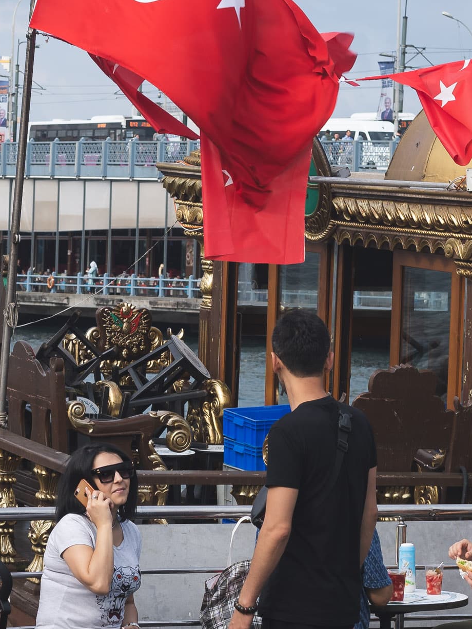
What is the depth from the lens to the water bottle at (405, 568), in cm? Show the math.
Edge pixels: (406, 542), (407, 593)
True size across the line of sight ≈ 25.1 cm
Size in pixels = √((407 − 406)² + (593 − 542)²) = 51 px
Focal length ≈ 3000 px
Distance from the camera = focal length × true size / size in pixels = 3000 × 25.1 / 51 = 1476.5 cm
